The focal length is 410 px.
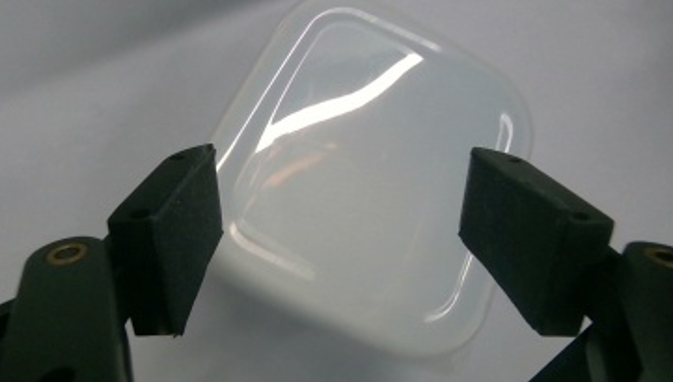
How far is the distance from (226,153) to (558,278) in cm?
15.6

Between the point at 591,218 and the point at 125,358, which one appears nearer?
the point at 125,358

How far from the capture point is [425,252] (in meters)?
0.212

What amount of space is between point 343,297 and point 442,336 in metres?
0.053

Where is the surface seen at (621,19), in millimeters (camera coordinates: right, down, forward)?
(207, -125, 302)

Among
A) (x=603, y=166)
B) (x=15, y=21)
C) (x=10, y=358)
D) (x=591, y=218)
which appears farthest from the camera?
(x=603, y=166)

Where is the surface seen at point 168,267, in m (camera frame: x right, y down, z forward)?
(-0.032, 0.014, 0.074)

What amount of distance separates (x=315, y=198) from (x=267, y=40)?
0.094 meters

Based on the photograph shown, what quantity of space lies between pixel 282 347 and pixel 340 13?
7.36 inches

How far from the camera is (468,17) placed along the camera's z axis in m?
0.265

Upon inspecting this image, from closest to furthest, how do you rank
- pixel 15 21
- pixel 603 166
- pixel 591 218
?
pixel 591 218 < pixel 15 21 < pixel 603 166

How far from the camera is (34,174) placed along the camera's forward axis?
0.173 metres

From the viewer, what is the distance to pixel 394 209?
0.214m

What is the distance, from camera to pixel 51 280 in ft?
0.207

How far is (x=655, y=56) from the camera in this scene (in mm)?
300

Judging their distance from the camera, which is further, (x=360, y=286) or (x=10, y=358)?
(x=360, y=286)

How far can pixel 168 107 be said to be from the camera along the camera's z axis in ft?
0.646

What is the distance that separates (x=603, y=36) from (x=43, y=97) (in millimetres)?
351

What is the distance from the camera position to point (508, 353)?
20.9 cm

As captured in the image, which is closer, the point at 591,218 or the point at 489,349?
the point at 591,218

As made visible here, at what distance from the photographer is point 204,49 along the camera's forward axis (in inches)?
8.27

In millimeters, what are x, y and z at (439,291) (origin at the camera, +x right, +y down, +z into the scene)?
(51, 51, 208)

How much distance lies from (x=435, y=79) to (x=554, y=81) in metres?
0.087
